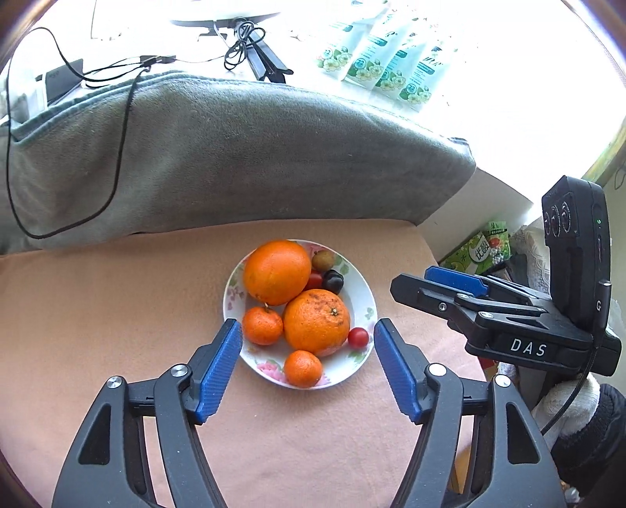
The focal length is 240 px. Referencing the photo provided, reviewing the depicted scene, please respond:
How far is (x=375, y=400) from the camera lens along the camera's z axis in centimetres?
24.9

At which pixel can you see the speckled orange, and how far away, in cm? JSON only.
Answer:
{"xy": [316, 321], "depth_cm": 23.0}

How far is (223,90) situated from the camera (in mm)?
178

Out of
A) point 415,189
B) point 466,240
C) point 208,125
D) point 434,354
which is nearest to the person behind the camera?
point 208,125

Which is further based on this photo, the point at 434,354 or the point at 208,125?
the point at 434,354

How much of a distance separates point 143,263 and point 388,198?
0.396 m

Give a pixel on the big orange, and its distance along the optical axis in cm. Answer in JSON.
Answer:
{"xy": [277, 272], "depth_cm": 22.9}

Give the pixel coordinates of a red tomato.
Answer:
(315,279)

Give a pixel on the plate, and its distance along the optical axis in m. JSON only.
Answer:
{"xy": [362, 297], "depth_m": 0.307}

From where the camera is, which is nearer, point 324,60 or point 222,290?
point 222,290

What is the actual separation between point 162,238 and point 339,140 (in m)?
0.257

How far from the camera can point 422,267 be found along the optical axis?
1.322 feet

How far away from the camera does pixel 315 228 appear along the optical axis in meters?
0.362

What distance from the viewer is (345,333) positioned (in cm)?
24.4

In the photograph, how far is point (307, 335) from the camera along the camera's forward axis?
0.226 metres

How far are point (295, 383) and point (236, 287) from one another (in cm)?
12.2

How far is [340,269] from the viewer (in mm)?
322

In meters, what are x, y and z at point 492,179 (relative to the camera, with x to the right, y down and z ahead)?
(0.477, -0.208, 0.463)

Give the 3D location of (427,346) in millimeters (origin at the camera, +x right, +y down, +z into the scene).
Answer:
(180, 131, 315)

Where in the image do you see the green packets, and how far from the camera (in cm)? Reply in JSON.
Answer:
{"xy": [376, 67], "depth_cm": 33.3}

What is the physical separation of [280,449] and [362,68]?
1.938ft

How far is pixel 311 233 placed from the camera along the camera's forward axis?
35.5 cm
